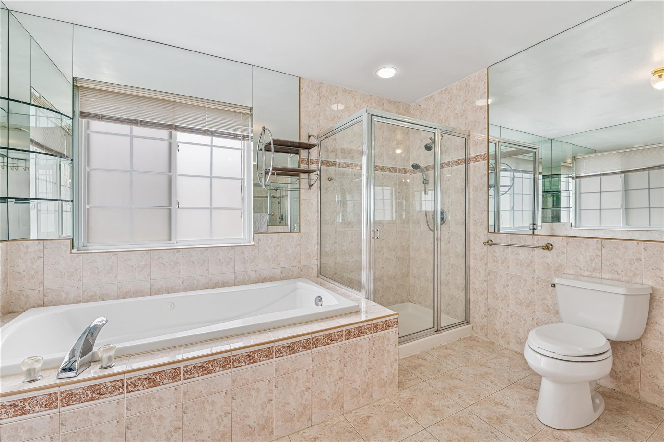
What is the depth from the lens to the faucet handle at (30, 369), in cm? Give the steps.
Opposite edges: (32, 356), (32, 382)
Physical span across the view ≈ 10.0 cm
Apparent span = 382 − 356 = 26 px
Focal length ≈ 280 px
Depth = focal length × physical span / apparent span = 280 × 10.0 / 26 = 107.7 cm
